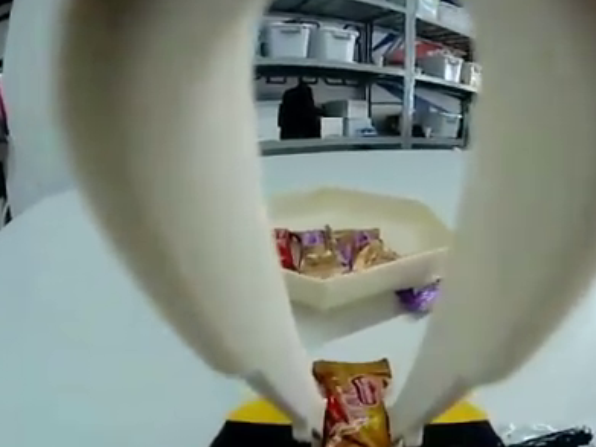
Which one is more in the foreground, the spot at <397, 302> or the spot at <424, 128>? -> the spot at <397, 302>
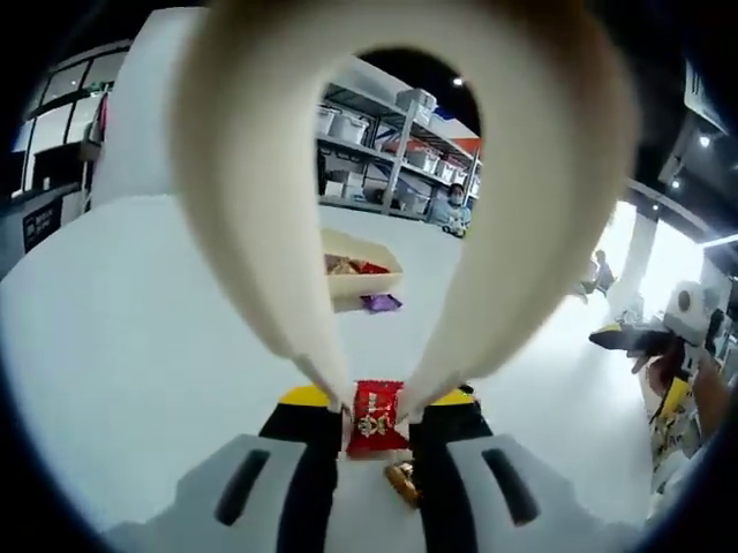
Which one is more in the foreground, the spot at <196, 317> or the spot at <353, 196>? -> the spot at <196, 317>
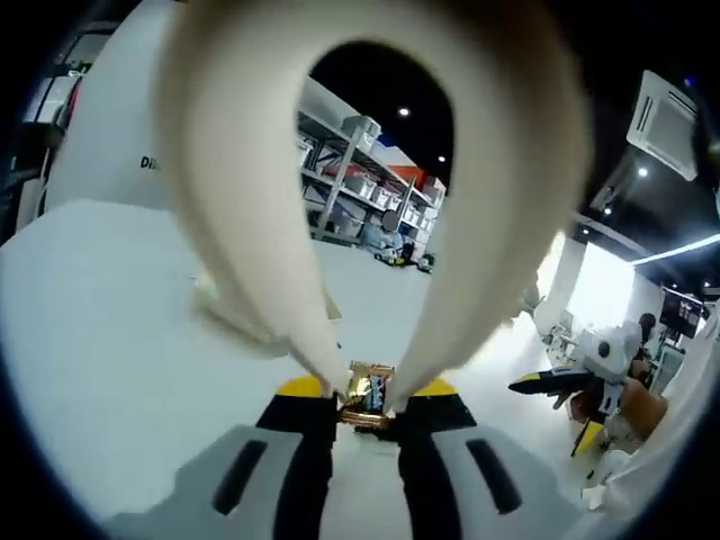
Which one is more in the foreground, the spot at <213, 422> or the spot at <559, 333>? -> the spot at <213, 422>
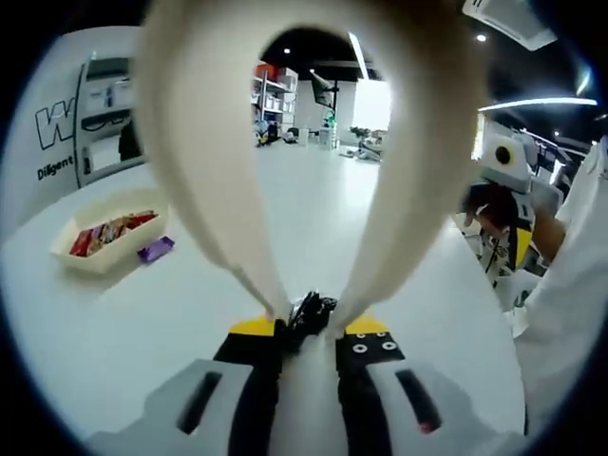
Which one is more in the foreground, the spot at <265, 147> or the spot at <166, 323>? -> the spot at <166, 323>
